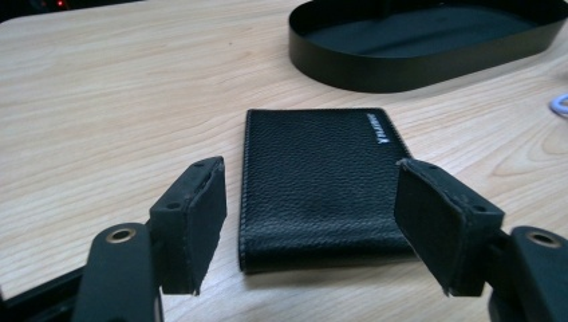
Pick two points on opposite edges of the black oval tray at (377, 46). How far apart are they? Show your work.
Physical size ≈ 24.9 cm
Edge pixels: (290, 46), (548, 46)
Size in the image = 548 - 290 = 258 px
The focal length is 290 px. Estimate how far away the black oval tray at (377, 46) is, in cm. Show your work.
Depth = focal length × physical size / size in the image = 290 × 24.9 / 258 = 28.0 cm
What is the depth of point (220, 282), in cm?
12.9
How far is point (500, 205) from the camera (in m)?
0.16
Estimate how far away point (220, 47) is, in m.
0.30
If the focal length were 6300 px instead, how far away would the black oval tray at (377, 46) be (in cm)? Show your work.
Depth = focal length × physical size / size in the image = 6300 × 24.9 / 258 = 608.0 cm
